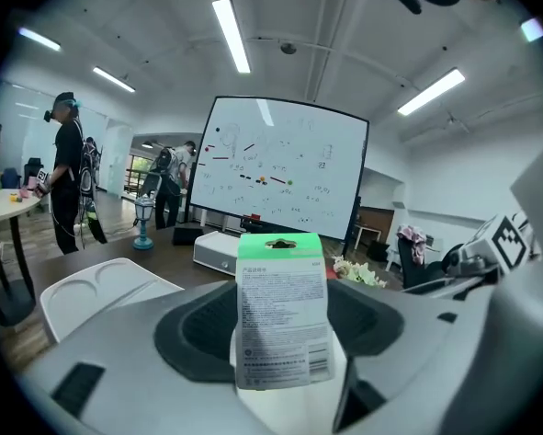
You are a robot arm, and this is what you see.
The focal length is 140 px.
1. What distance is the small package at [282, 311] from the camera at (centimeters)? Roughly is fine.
9 cm
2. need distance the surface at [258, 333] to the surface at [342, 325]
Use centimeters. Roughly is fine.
6 cm
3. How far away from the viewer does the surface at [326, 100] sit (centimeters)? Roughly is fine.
245 cm
